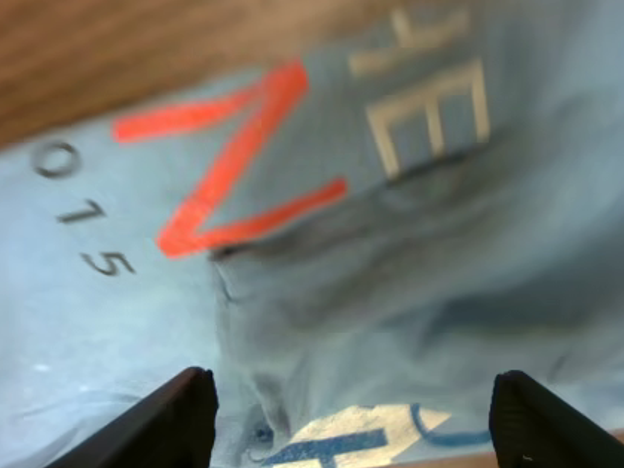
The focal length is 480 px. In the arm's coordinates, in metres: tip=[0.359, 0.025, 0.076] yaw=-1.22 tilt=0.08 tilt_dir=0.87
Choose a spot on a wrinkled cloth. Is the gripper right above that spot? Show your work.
Wrinkled cloth: at (580, 242)
Where the gripper would land: (360, 266)
Offset right in the picture ≈ 0.065 m
Offset up in the picture ≈ 0.009 m
Picture right, in the arm's axes = (cos(yaw), sin(yaw)) = (cos(-1.22), sin(-1.22)) = (0.344, -0.939)
Picture up, in the arm's axes = (-sin(yaw), cos(yaw)) = (0.939, 0.344)
Move = offset right × picture right + offset up × picture up = 0.065 × (0.344, -0.939) + 0.009 × (0.939, 0.344) = (0.031, -0.058) m
New position = tip + move = (0.359, 0.025) + (0.031, -0.058) = (0.390, -0.033) m
Distance to move = √(0.031² + (-0.058)²) = 0.066 m
Lined up (within 0.02 m)? 0.066 ≥ 0.02, so no
